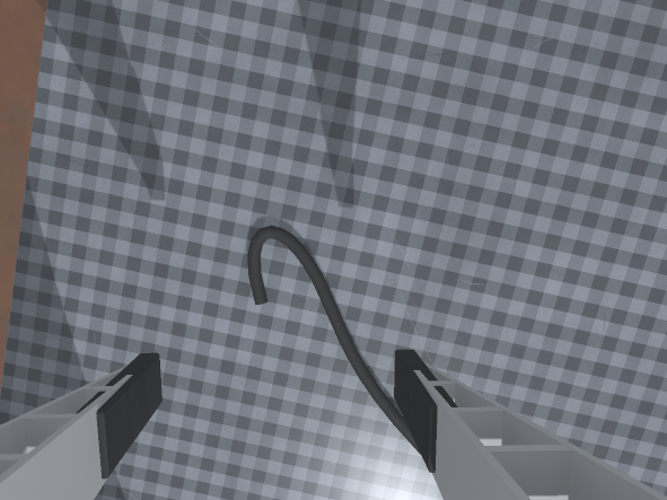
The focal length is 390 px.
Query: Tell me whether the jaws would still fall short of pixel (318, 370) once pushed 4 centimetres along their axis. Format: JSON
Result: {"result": true}
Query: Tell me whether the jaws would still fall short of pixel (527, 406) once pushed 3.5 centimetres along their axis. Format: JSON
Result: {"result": true}
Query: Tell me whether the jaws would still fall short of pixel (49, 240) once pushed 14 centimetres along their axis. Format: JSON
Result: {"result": false}
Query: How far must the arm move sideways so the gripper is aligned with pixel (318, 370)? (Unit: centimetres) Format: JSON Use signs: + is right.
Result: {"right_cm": 2}
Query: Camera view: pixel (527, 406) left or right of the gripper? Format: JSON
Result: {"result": "right"}
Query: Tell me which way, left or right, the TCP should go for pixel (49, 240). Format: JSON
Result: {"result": "left"}
